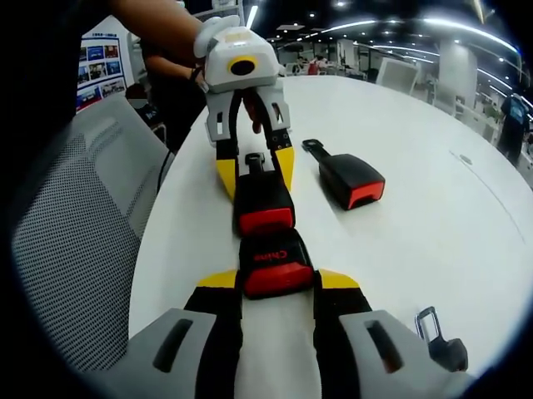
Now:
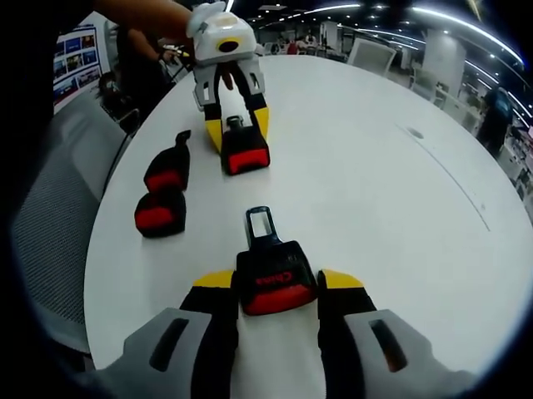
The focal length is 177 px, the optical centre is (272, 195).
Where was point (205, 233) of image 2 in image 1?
hidden
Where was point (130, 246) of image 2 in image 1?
hidden
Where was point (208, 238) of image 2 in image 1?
hidden
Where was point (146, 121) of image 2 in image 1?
[189, 137]
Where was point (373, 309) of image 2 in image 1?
on the gripper
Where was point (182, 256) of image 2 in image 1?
hidden
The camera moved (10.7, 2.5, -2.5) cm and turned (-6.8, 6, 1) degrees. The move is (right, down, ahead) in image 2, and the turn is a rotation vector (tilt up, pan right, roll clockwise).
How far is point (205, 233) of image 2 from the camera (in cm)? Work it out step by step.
In image 1: hidden, so can't triangulate
Depth ≈ 15.0 cm
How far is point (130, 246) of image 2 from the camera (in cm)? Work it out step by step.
In image 1: hidden, so can't triangulate
Depth ≈ 13.9 cm
